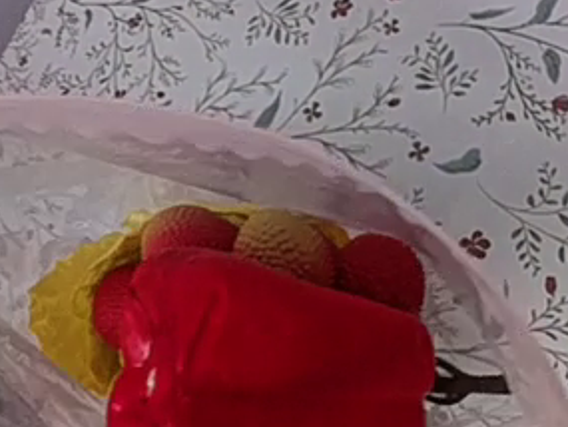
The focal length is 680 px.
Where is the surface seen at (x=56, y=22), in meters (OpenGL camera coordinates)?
(-0.232, 0.190, -0.645)

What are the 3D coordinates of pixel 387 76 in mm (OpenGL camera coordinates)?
(64, 86, -419)

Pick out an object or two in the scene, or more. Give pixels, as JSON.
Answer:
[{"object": "red fruit", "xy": [270, 382]}]

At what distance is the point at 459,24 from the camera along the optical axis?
402mm

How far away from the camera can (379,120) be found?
1.355ft

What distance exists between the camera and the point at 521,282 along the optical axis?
0.339 m

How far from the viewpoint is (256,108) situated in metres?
0.469

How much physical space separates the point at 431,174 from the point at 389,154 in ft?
0.102

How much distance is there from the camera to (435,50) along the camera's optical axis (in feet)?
1.331

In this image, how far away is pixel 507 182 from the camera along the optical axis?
14.09 inches

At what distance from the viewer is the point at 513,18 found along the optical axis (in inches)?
15.10

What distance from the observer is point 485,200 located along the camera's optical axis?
362mm

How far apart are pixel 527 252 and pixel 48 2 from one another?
0.555 m
